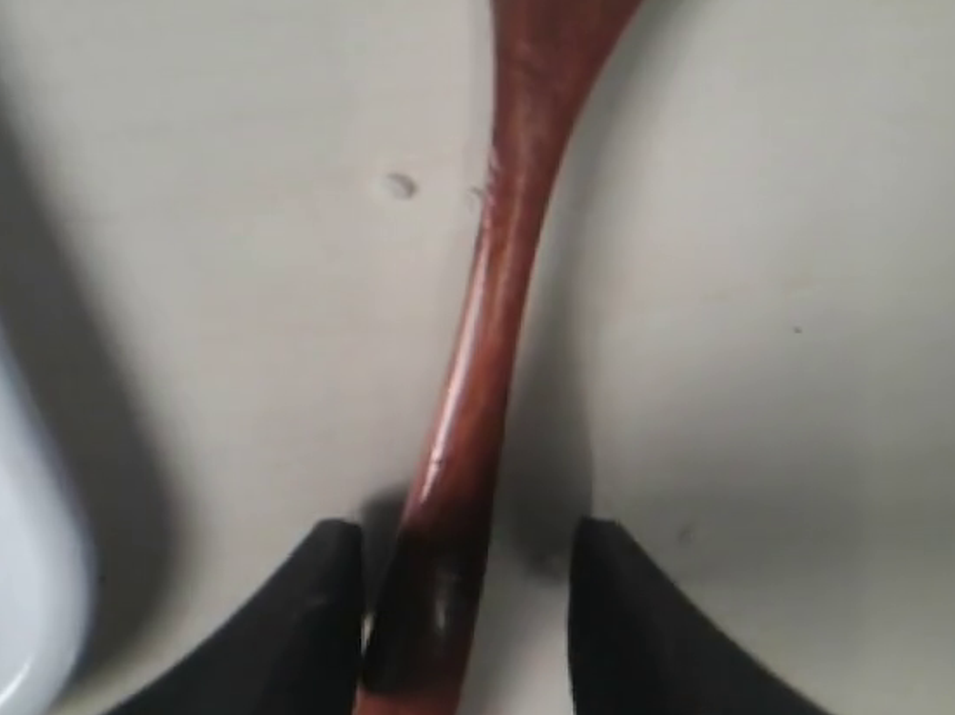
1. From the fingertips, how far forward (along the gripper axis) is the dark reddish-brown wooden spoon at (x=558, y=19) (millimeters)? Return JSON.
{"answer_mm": 5}
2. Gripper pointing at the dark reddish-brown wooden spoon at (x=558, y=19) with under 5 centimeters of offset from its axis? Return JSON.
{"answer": false}
